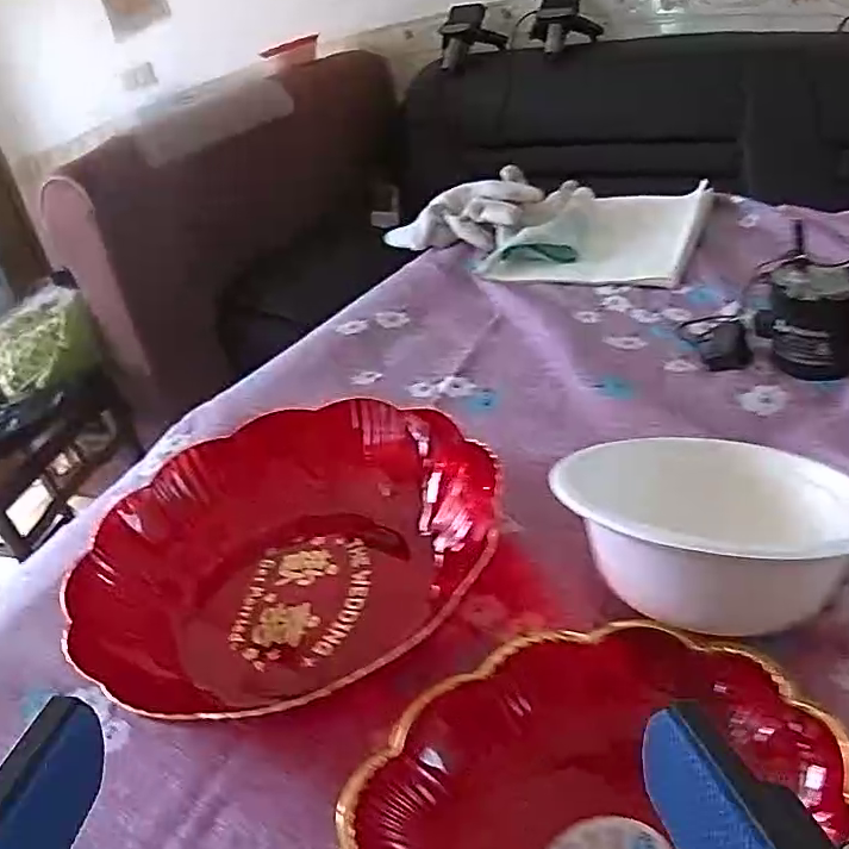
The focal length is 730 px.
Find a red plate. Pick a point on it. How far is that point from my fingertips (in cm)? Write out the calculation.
Where the fingertips would meet: at (377, 701), depth: about 12.9 cm
Red plate: at (287, 556), depth: about 37.2 cm
Forward = object depth - fingertip depth = 37.2 - 12.9 = 24.3 cm
Right of the fingertips: about -4.4 cm
Down from the fingertips: about -0.7 cm
Distance = sqrt(forward^2 + right^2 + down^2) = sqrt(24.3^2 + (-4.4)^2 + (-0.7)^2) = 24.7 cm
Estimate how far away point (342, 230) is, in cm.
159.7
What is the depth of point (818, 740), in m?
0.190
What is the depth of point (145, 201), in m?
1.291
